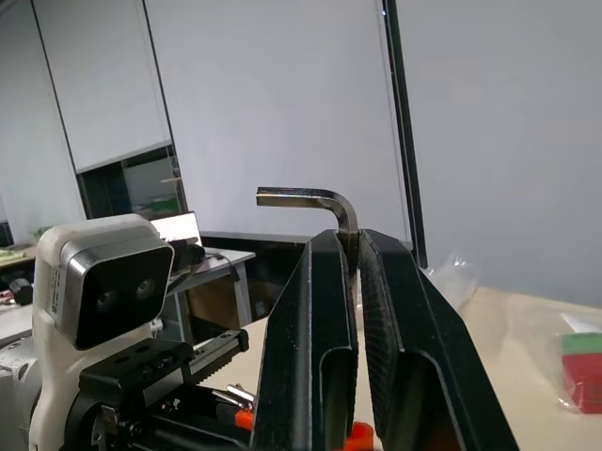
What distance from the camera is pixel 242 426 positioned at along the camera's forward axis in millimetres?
126

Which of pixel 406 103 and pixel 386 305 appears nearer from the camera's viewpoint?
pixel 386 305

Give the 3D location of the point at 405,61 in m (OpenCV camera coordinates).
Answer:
(0.268, -0.401, 0.903)

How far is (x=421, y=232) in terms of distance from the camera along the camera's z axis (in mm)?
975

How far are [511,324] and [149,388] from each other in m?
0.539

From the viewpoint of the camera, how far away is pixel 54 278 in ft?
0.415

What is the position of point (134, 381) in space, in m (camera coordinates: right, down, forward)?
(-0.057, 0.055, 0.130)

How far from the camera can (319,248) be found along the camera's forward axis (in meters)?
0.080

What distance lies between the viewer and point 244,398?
141 millimetres

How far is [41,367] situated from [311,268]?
0.418 feet

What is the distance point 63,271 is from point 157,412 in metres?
0.061

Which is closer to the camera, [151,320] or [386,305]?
[386,305]

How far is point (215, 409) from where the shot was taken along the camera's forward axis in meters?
0.147

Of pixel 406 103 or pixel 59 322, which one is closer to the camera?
pixel 59 322

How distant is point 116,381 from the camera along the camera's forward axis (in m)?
0.127

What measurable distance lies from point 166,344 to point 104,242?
5.3cm

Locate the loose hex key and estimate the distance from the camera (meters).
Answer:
(320, 199), 0.097 meters

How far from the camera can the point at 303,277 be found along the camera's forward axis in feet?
0.238
